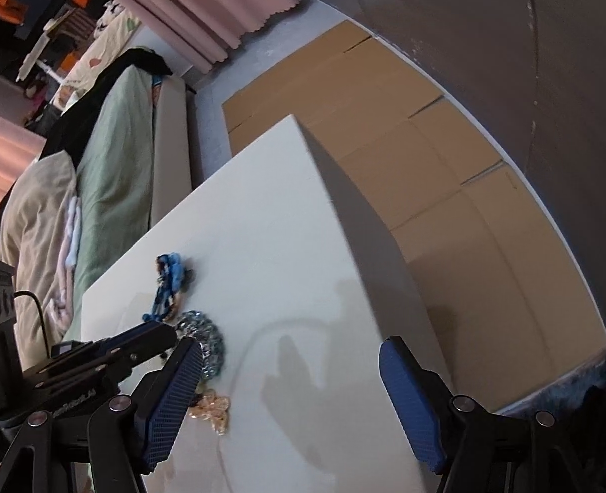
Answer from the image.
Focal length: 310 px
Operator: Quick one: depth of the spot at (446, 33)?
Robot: approximately 18.9 inches
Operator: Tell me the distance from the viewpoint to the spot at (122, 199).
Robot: approximately 25.6 inches
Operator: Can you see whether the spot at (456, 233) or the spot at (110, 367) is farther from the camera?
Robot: the spot at (456, 233)
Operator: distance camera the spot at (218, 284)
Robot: approximately 10.0 inches
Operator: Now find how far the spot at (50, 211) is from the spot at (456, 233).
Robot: approximately 37.4 inches
